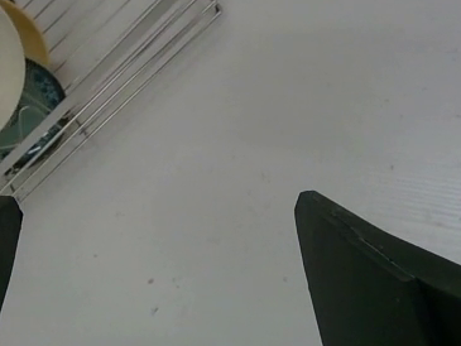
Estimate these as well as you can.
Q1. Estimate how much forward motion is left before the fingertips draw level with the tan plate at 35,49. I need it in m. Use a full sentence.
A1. The forward offset of the tan plate at 35,49 from the gripper's fingertips along the gripper's pointing direction is 0.344 m.

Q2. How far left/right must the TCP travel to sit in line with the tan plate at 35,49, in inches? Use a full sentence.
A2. Measured sideways from the fingers, the position of the tan plate at 35,49 is 5.7 in to the left.

